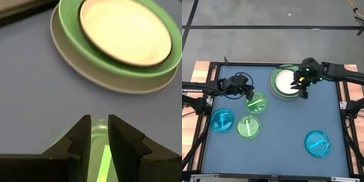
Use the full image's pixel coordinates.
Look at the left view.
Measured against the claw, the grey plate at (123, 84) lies right.
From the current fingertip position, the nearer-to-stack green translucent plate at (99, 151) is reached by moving 0 inches to the right, 4 inches down and 3 inches forward.
